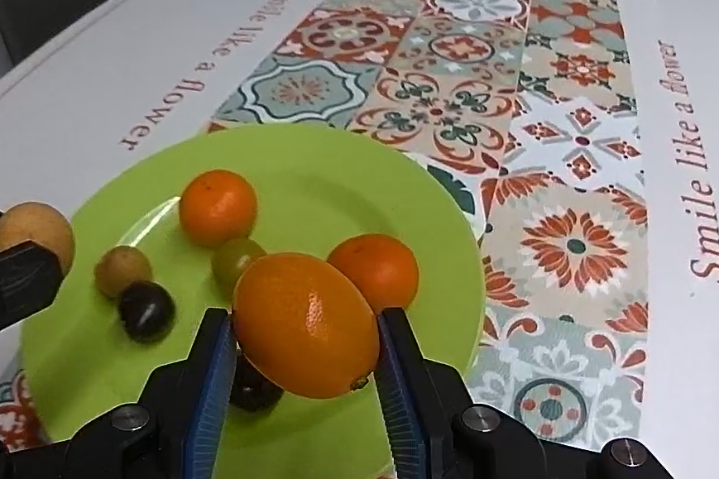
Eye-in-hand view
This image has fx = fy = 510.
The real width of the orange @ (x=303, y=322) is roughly 3.6cm.
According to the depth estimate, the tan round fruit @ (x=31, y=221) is 12.7cm from the camera.
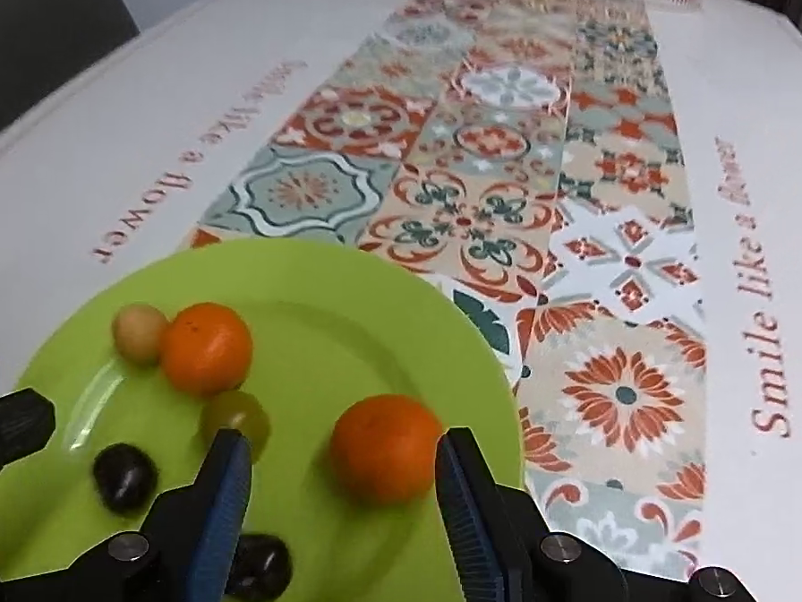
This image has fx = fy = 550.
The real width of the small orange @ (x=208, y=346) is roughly 3.7cm.
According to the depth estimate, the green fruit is 19.9cm from the camera.
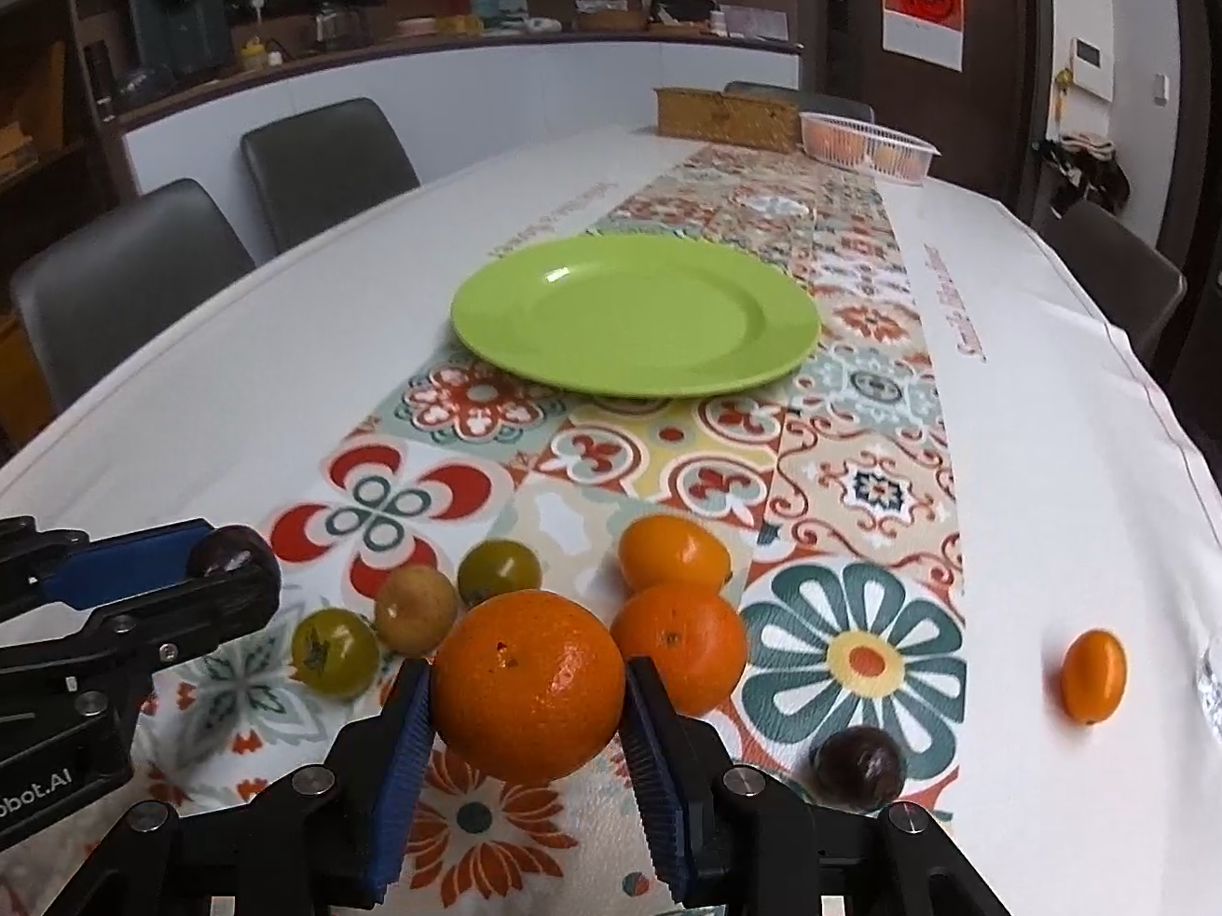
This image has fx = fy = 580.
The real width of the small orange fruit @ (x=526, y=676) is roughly 3.6cm.
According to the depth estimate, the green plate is 32.6cm from the camera.
